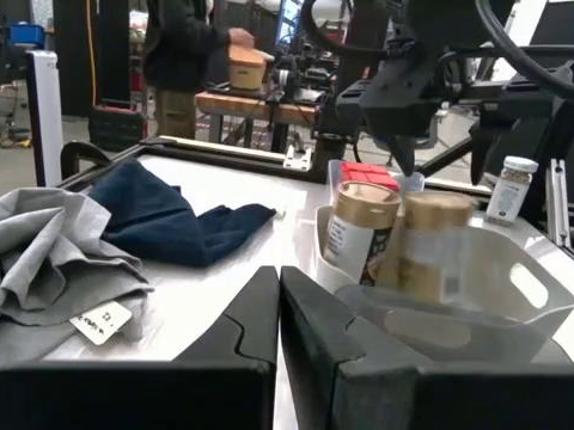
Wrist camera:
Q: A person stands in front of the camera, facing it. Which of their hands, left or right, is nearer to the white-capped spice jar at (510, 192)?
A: left
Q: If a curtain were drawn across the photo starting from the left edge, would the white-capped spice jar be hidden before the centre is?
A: no
